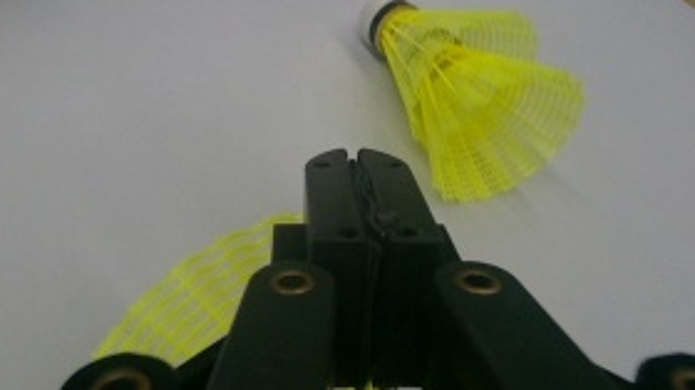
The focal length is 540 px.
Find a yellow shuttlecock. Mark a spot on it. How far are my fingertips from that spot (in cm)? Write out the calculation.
Where the fingertips would meet: pixel (349, 190), depth ≈ 11.2 cm
Yellow shuttlecock: pixel (492, 103), depth ≈ 22.4 cm
Ahead = object depth - fingertip depth = 22.4 - 11.2 = 11.2 cm
Right of the fingertips ≈ 6.8 cm
Down from the fingertips ≈ -3.0 cm
Straight-line distance = √(ahead² + right² + down²) = √(11.2² + 6.8² + (-3.0)²) = 13.4 cm
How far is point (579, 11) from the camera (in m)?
0.333
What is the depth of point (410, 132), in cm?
23.9
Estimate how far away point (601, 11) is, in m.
0.339
